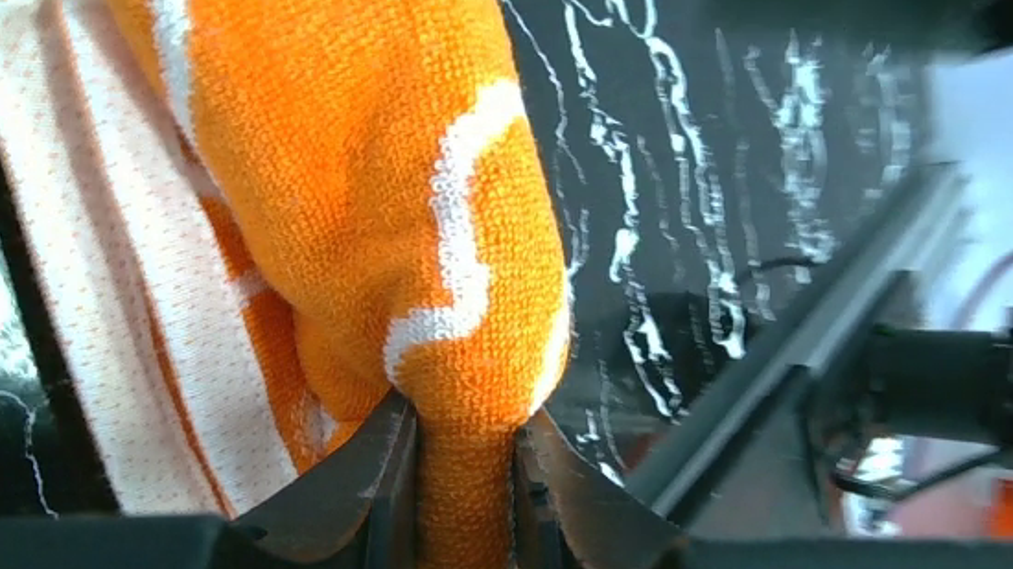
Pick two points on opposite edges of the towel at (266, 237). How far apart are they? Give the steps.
True size ≈ 9.0 cm
Edge pixels: (46, 296), (539, 166)
Size in pixels = √((539 - 46)² + (296 - 166)²) = 510 px
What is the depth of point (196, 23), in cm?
11.3
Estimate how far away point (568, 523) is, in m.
0.08
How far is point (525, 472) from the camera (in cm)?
10.2
